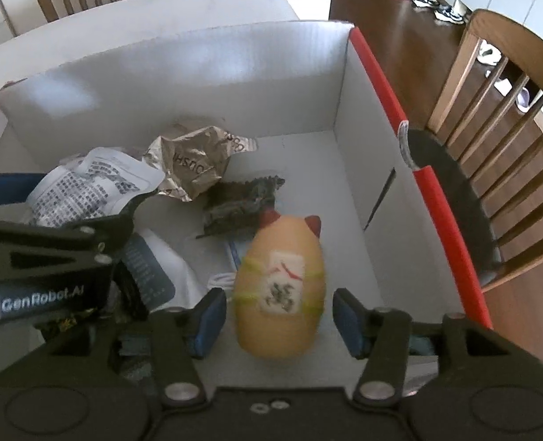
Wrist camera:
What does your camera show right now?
It shows my gripper's two dark fingertips on either side of a small orange-yellow figure in an open box that also holds crumpled wrappers.

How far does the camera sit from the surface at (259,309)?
14.5cm

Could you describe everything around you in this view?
My gripper is over an open box with a pale inside and a red edge, and a rounded orange-yellow figure with two small red points on top sits between my fingertips. Crumpled wrappers, a dark crumpled piece and some other items lie further left in the box. Beyond it there are a pale surface, a wooden chair with a dark seat and a brown floor with some shoes on it.

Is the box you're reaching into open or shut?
The box is open at the top, so its contents are visible.

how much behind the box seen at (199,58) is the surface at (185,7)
20.7cm

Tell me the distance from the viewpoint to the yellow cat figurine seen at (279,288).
14.4cm

